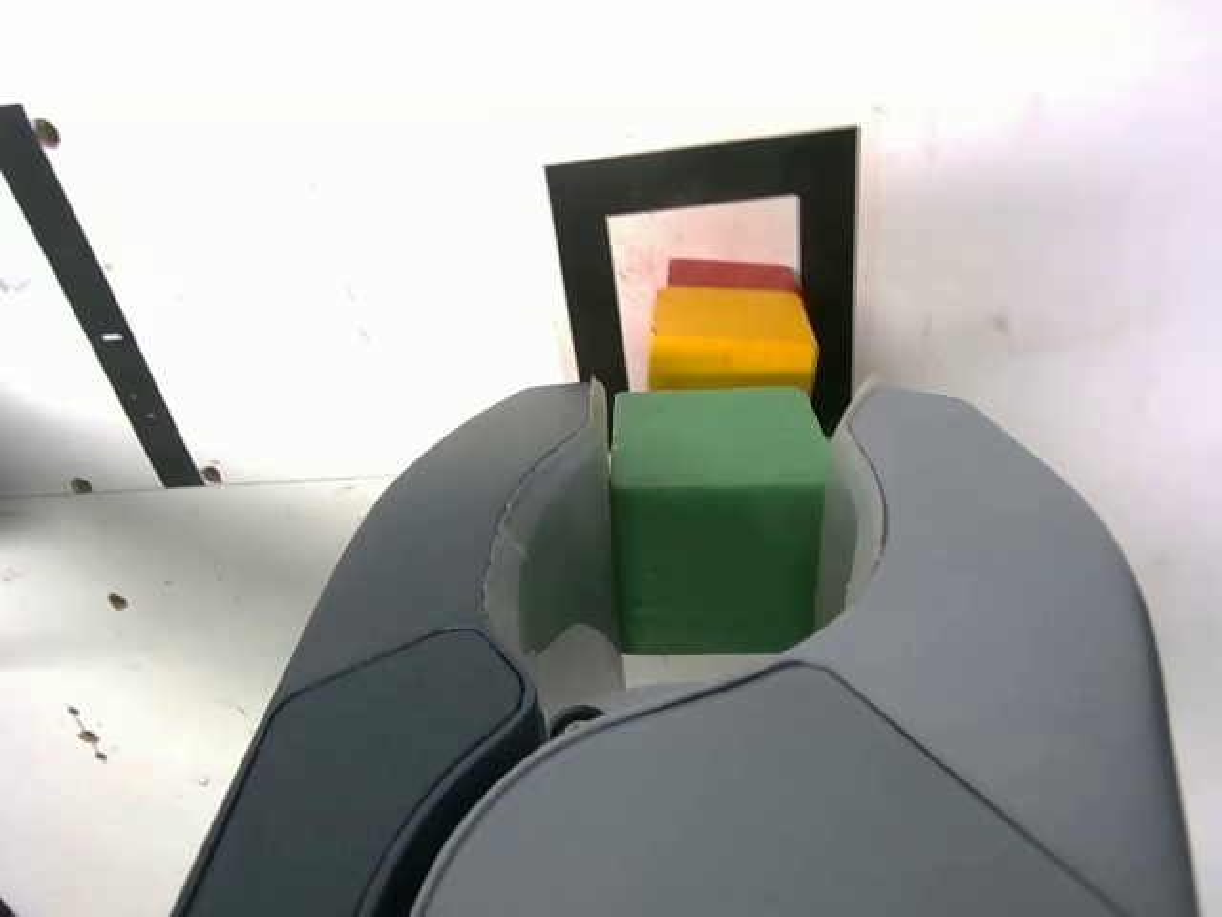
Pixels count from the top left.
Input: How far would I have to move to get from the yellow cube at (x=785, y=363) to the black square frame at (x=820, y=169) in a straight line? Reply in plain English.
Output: The straight-line distance between the yellow cube at (x=785, y=363) and the black square frame at (x=820, y=169) is 8.5 centimetres.
